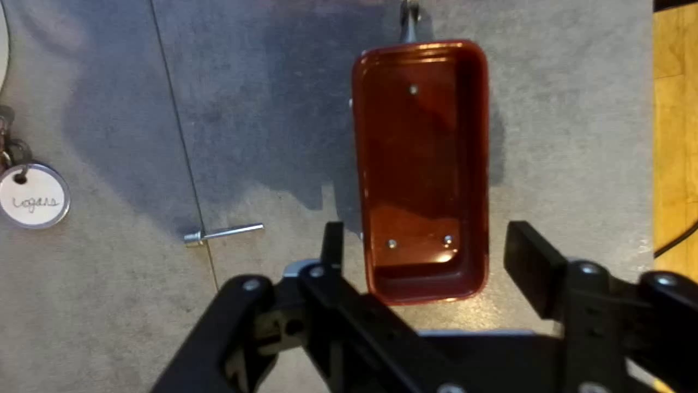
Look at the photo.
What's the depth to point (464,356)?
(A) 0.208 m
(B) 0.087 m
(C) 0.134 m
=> (B)
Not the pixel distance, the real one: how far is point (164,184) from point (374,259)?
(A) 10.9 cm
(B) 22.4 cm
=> (A)
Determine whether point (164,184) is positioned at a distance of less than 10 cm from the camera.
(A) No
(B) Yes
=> (A)
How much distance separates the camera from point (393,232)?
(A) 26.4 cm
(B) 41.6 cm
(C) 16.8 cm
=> (C)
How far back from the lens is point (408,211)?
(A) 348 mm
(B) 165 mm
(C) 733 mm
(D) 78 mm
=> (B)
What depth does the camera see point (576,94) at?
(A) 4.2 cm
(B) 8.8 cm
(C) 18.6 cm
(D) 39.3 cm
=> (C)
